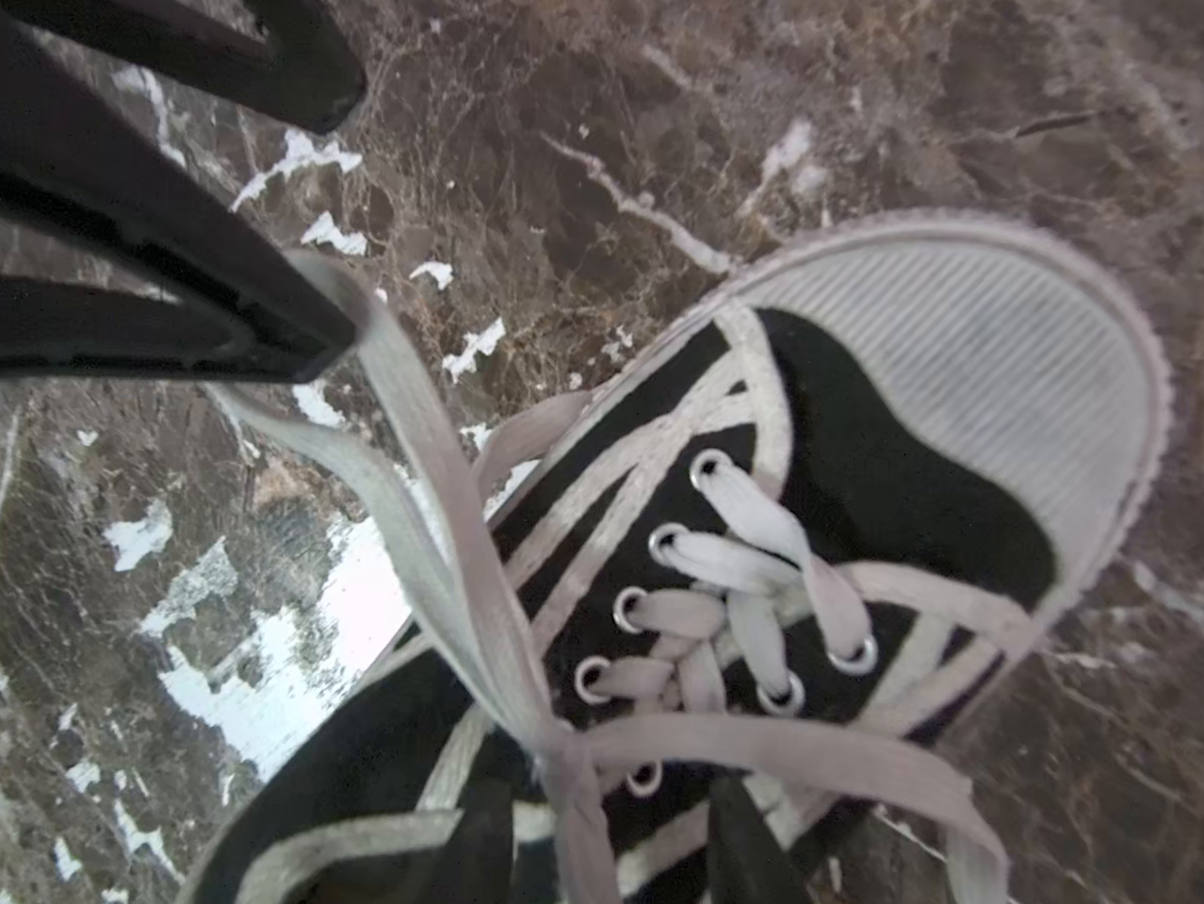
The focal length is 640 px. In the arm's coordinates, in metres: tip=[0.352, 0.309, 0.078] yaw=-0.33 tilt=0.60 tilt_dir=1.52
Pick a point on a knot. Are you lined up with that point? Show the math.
Knot: at (559, 757)
Where the gripper would land, going straight down: (610, 801)
Error right in the image ≈ -0.008 m
Error up in the image ≈ 0.007 m
Image right, in the arm's axes = (cos(yaw), sin(yaw)) = (cos(-0.33), sin(-0.33)) = (0.946, -0.324)
Image up, in the arm's axes = (-sin(yaw), cos(yaw)) = (0.324, 0.946)
Move = error right · image right + error up · image up = -0.008 · (0.946, -0.324) + 0.007 · (0.324, 0.946) = (-0.005, 0.009) m
Target = tip + move = (0.352, 0.309) + (-0.005, 0.009) = (0.347, 0.318) m
Length of the move = √((-0.005)² + 0.009²) = 0.010 m
Lined up (within 0.02 m)? 0.010 < 0.02, so yes
